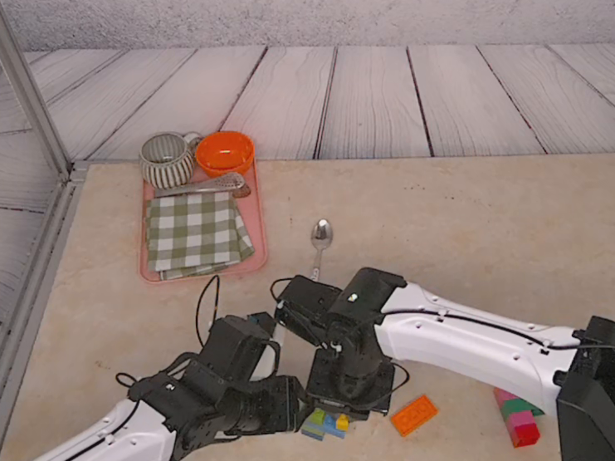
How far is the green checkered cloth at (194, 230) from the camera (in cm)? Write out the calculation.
Actual size ≈ 17.5 cm
Edges: (145, 238), (244, 221)
Size in the image = √((244 - 145)² + (238 - 221)²) = 100 px
Focal length ≈ 630 px
Distance = focal length × actual size / size in the image = 630 × 17.5 / 100 = 110.2 cm
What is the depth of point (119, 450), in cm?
54.0
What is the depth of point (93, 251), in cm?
111.5
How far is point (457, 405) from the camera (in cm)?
91.4
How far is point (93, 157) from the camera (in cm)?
126.9
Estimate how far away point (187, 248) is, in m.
1.091
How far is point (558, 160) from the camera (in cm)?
125.3
